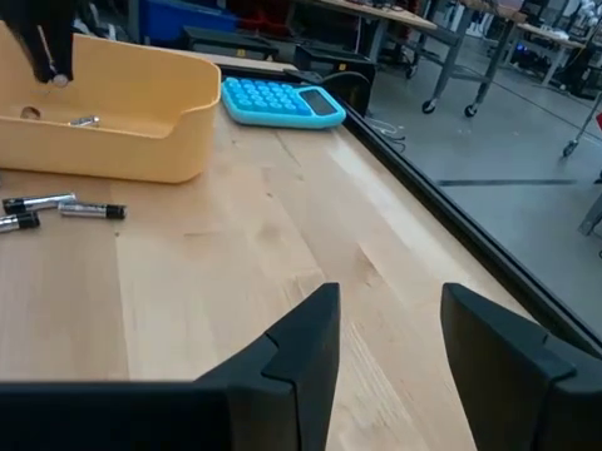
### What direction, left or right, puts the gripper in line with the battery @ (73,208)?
left

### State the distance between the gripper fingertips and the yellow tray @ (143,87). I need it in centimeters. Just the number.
43.4

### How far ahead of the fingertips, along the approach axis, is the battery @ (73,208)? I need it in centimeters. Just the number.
18.9

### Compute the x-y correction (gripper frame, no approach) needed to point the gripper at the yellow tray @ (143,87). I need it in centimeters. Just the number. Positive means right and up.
(-23.7, 4.5)

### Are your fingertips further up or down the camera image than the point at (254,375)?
up

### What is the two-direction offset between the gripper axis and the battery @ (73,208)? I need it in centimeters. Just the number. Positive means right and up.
(-22.0, -3.7)

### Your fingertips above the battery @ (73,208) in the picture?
no

